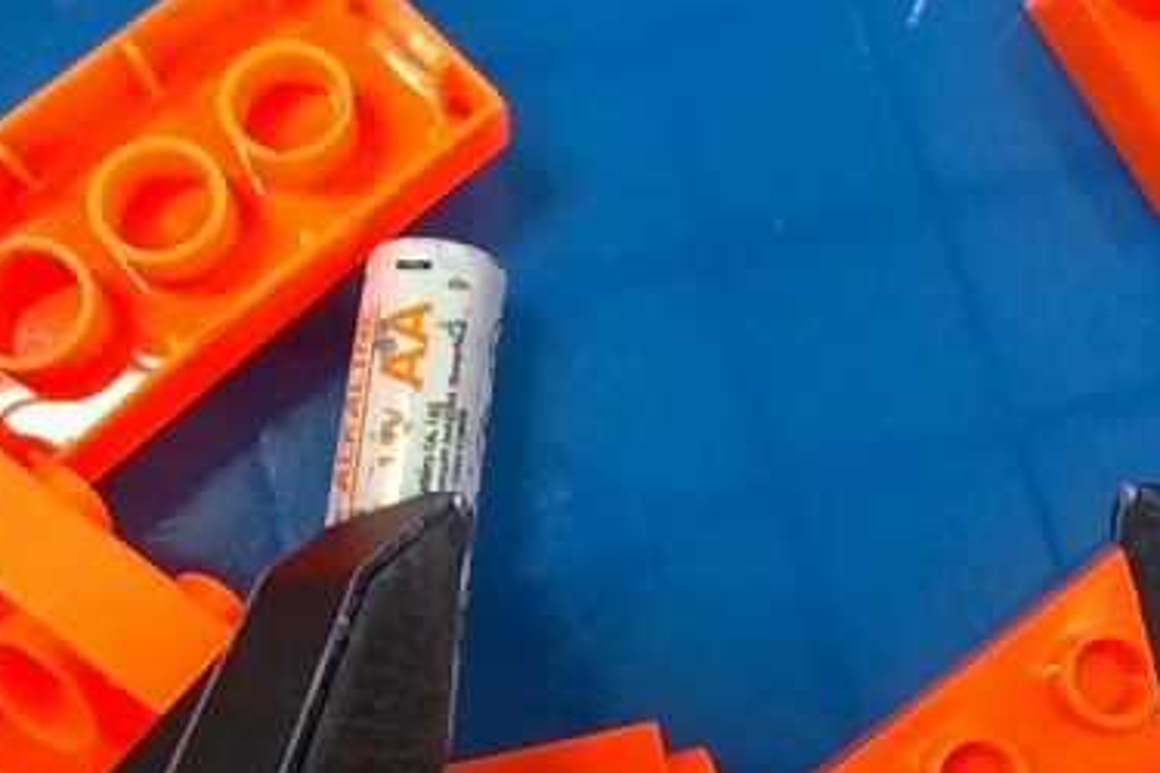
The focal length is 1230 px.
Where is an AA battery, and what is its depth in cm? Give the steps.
Location: (412, 391)
Edge pixels: (352, 375), (490, 395)
Size in pixels = √((490 - 352)² + (395 - 375)²) = 139 px
Real size ≈ 1.3 cm
Distance = focal length · real size / size in pixels = 1230 · 1.3 / 139 = 11.5 cm
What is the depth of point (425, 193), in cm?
12.5
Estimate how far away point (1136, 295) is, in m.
0.140
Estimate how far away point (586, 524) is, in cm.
12.7
